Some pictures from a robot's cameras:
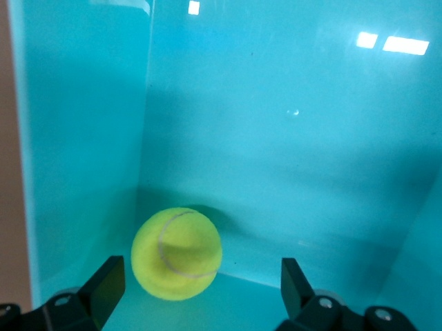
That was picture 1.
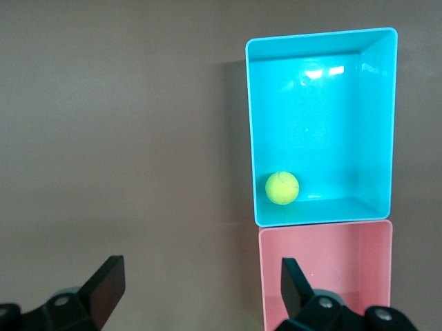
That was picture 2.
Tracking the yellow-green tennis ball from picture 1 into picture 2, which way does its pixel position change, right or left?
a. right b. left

a

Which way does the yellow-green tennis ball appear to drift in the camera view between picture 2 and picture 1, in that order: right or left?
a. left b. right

a

